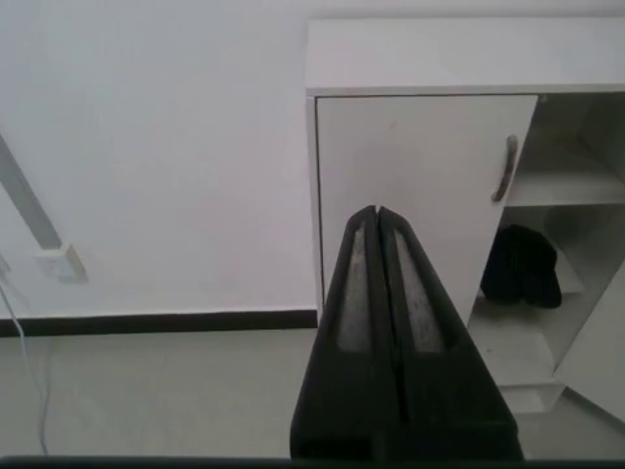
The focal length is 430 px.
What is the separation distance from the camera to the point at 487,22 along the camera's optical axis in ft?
1.81

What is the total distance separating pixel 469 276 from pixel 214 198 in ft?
1.51

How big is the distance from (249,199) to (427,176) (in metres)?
0.41

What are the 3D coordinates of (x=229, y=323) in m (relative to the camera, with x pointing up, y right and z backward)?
(-0.209, -0.192, -1.011)

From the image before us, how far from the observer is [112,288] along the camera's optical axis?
3.098 feet

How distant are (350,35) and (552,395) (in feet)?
2.53

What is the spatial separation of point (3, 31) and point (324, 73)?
0.48m

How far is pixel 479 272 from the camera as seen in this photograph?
56.6 cm

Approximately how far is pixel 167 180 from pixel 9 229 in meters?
0.34

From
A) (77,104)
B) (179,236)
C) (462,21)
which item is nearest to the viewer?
(462,21)

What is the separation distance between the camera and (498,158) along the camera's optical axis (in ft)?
1.46

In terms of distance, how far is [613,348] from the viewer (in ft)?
2.11

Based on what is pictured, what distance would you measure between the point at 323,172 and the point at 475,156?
0.16m

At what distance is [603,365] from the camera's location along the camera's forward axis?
0.67 meters

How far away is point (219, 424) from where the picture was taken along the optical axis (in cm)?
87.7

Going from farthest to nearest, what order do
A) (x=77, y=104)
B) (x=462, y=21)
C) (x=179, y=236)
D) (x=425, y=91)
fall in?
(x=179, y=236), (x=77, y=104), (x=462, y=21), (x=425, y=91)

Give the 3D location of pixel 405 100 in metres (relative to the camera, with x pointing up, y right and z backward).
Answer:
(0.126, 0.088, -0.397)

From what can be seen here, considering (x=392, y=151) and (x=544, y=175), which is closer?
(x=392, y=151)

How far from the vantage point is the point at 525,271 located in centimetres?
70.4

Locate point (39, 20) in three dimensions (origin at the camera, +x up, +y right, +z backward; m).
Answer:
(0.286, -0.363, -0.595)

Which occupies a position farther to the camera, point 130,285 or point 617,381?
point 130,285

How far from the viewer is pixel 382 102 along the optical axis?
0.40m
